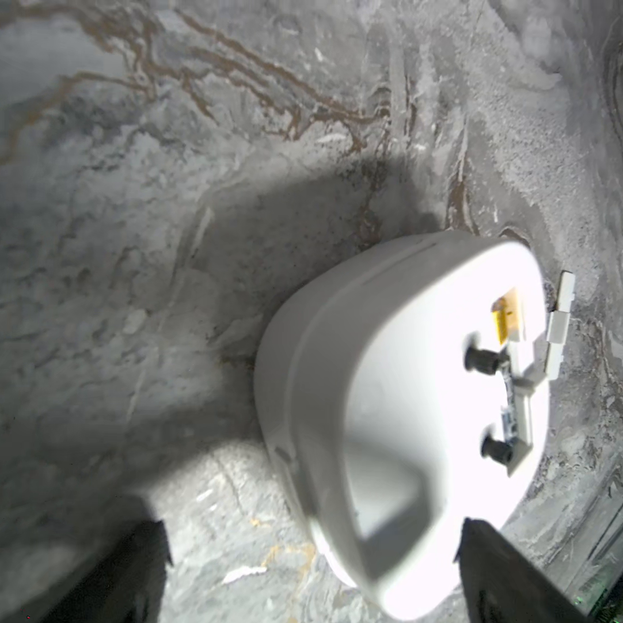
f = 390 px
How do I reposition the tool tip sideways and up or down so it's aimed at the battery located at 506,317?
right 5.3 centimeters; up 4.2 centimeters

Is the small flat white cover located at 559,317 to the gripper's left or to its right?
right

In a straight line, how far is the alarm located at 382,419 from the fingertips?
roughly 3.7 centimeters

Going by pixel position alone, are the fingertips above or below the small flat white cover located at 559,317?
below

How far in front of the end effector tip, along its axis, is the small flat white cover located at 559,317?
roughly 13.0 centimeters

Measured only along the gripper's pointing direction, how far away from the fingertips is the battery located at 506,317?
roughly 3.5 centimeters

